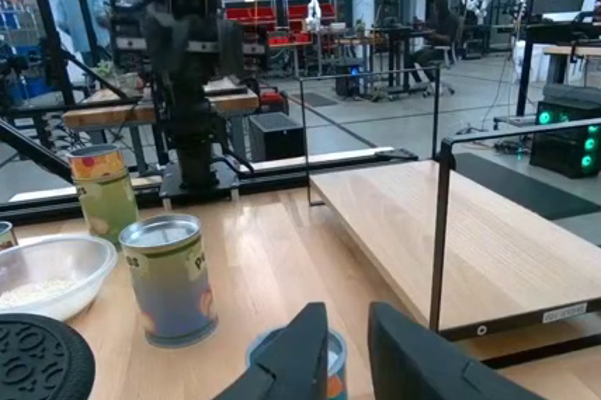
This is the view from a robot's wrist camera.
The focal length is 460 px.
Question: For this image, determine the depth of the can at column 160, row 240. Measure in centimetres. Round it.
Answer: about 36 centimetres

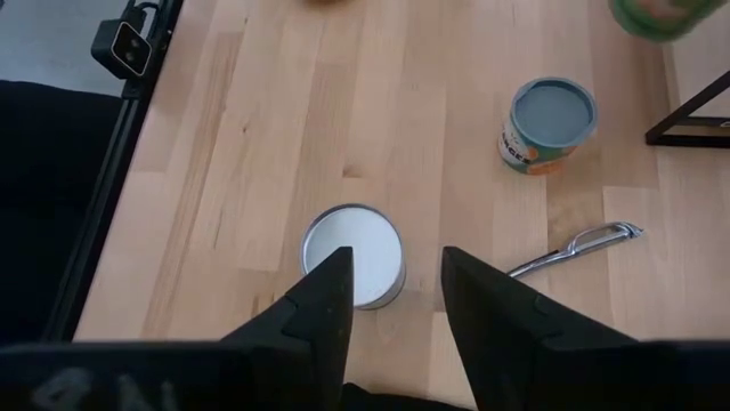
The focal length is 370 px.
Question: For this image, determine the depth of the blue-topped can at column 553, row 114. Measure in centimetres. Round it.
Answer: about 30 centimetres

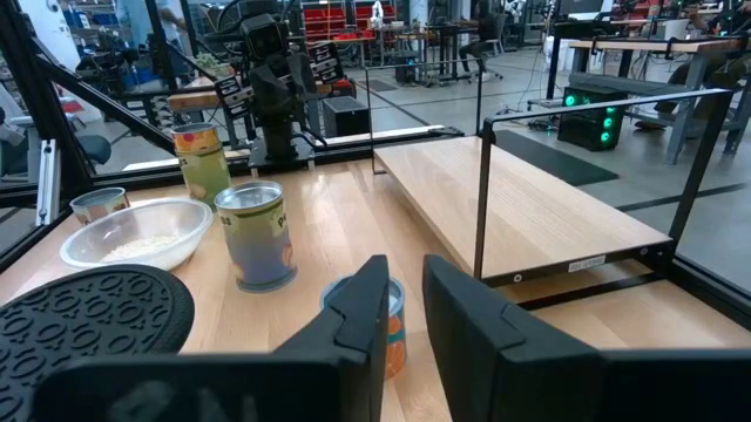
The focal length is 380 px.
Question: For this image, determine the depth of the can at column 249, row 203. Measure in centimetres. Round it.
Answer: about 36 centimetres

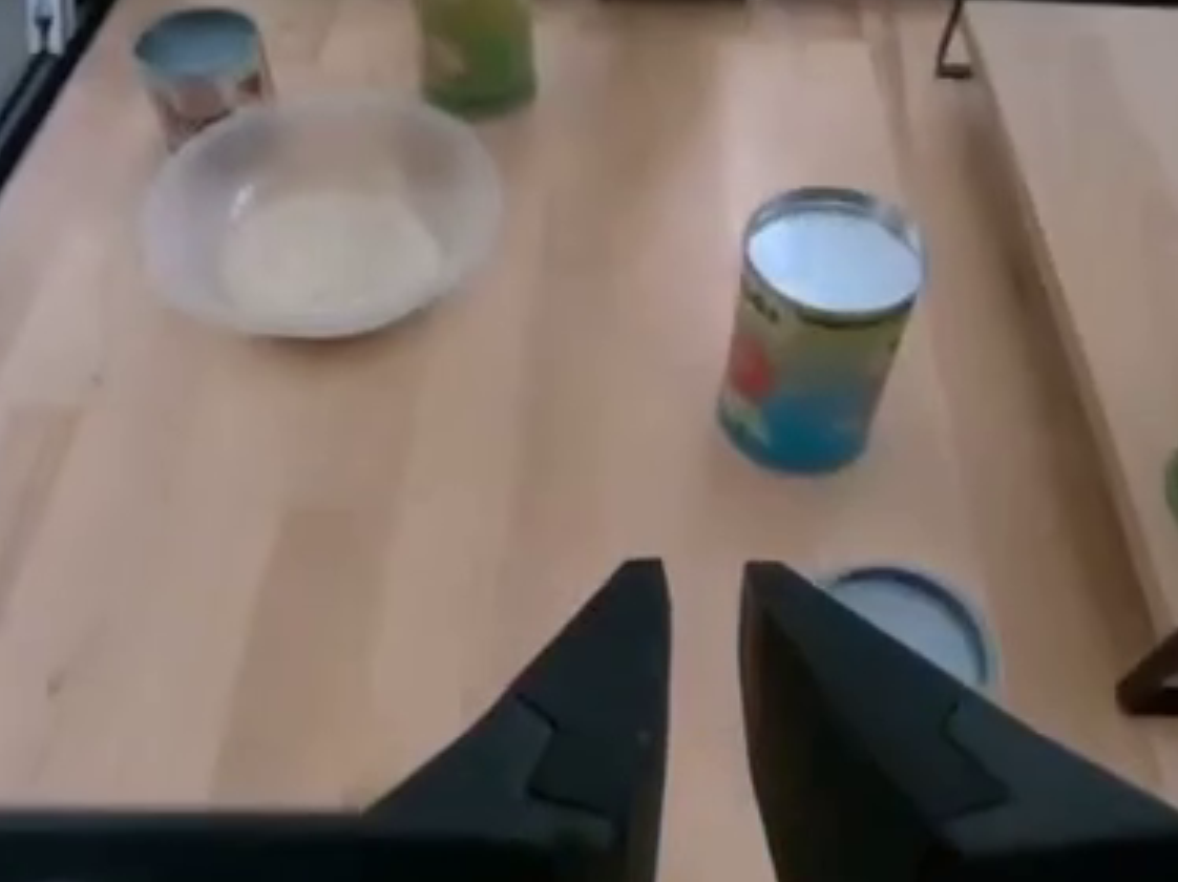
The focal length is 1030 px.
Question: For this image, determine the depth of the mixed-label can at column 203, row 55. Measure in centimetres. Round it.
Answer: about 50 centimetres

